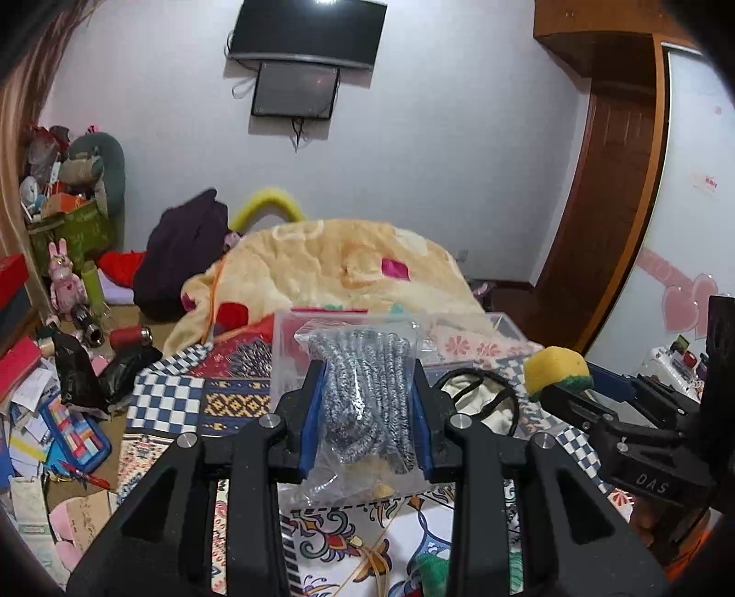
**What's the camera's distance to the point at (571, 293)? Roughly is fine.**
About 177 cm

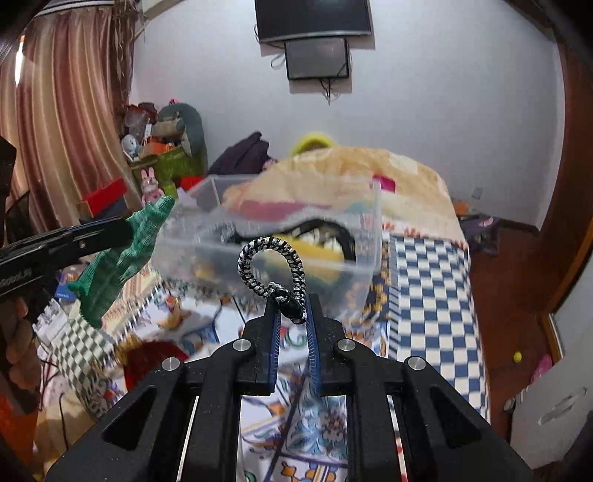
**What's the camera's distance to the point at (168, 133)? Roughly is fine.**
About 147 cm

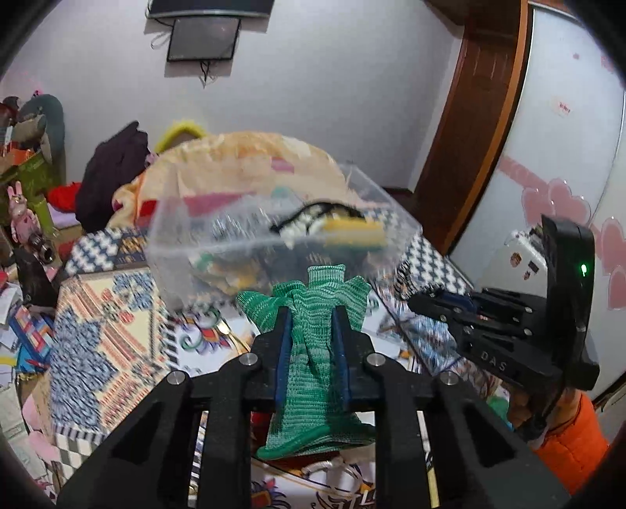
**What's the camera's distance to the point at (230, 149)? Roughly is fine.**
About 72 cm

